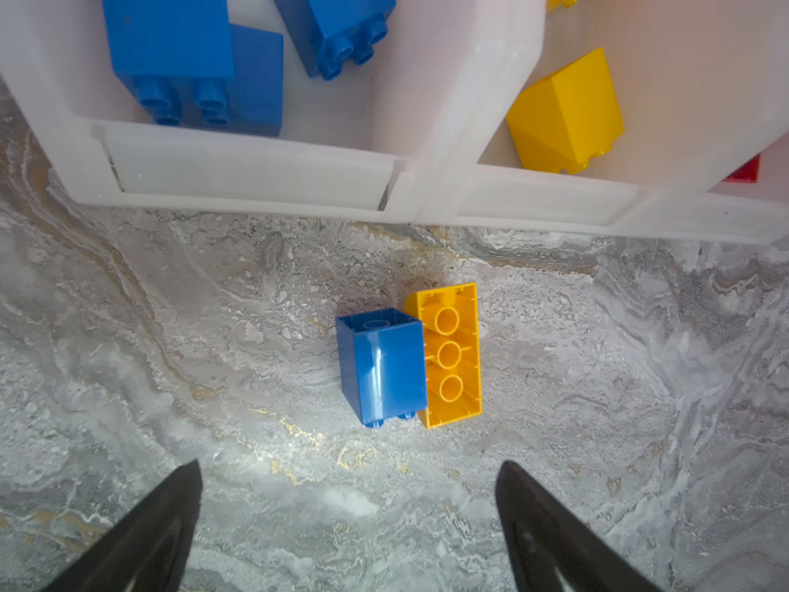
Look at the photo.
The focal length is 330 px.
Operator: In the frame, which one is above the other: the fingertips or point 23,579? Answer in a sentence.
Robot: In the frame, the fingertips are above point 23,579.
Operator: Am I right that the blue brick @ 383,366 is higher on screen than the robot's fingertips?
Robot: Yes.
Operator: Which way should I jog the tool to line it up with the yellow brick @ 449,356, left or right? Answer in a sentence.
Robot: To reach the yellow brick @ 449,356, the hand has to go right.
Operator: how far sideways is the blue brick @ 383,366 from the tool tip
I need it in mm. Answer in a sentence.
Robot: Compared with the fingertips, the blue brick @ 383,366 sits off to the side by 15 mm right.
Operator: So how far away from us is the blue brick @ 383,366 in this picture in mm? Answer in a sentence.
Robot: The range from the camera to the blue brick @ 383,366 is 142 mm.
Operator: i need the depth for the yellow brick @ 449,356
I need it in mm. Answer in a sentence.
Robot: The camera's distance to the yellow brick @ 449,356 comes out to 164 mm.
